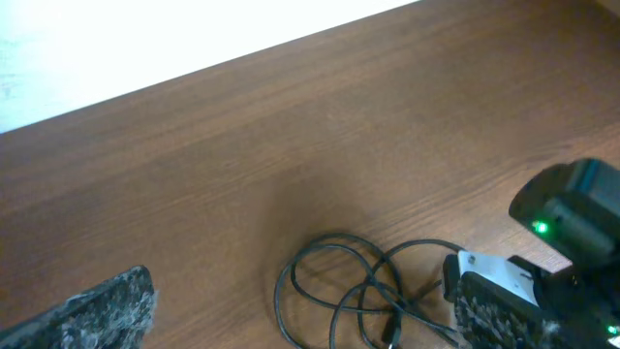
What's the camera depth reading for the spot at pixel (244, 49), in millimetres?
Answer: About 582 mm.
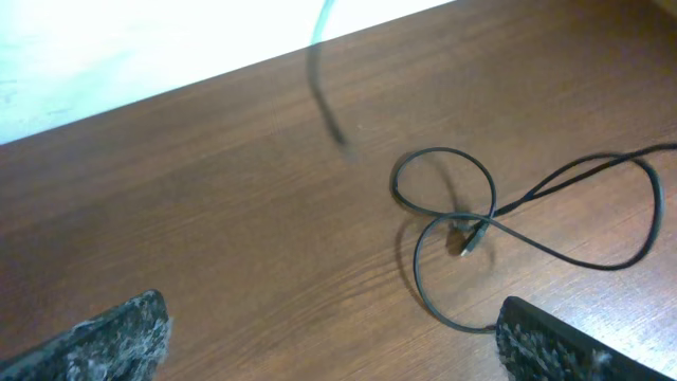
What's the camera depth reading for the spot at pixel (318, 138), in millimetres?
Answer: About 518 mm.
